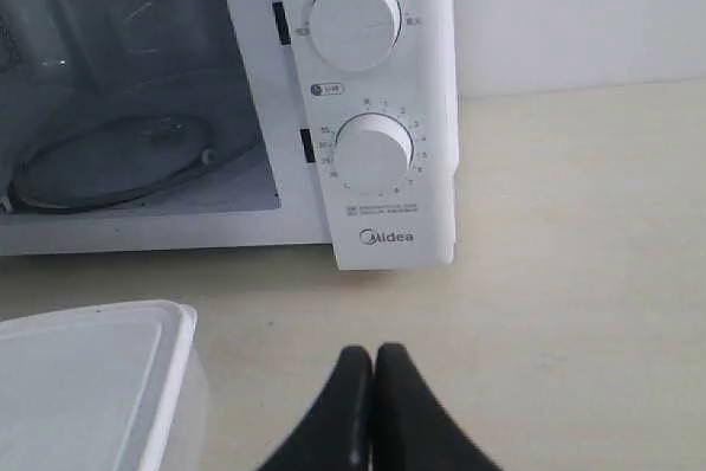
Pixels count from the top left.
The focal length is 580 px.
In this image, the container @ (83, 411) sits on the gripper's left.
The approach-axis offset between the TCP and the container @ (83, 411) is 0.15 m.
